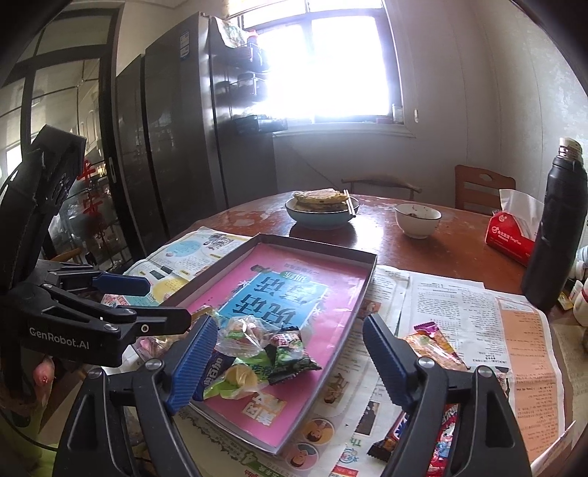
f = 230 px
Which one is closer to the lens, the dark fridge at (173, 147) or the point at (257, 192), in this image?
The dark fridge at (173, 147), it seems.
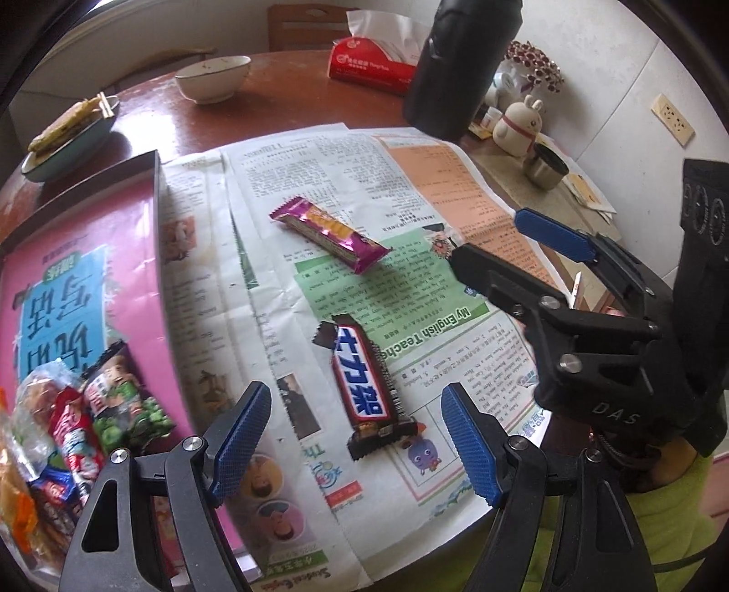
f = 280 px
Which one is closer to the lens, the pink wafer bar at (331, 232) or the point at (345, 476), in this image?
The point at (345, 476), it seems.
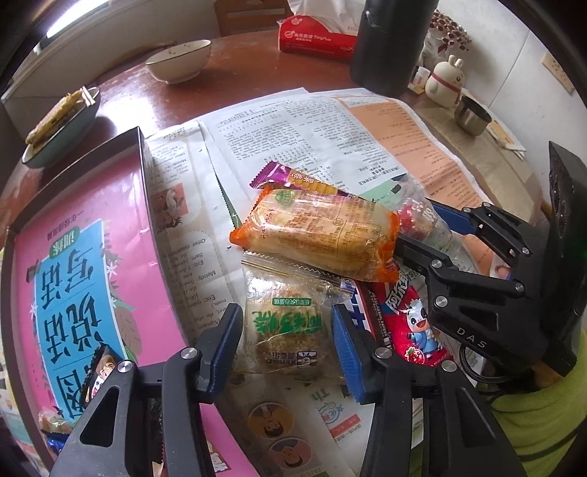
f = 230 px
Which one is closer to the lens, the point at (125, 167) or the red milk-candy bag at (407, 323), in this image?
The red milk-candy bag at (407, 323), it seems.
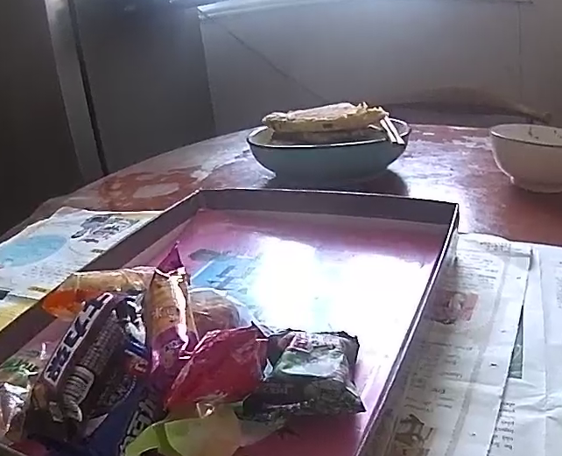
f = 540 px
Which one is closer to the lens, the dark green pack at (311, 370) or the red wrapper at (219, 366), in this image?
The red wrapper, it seems.
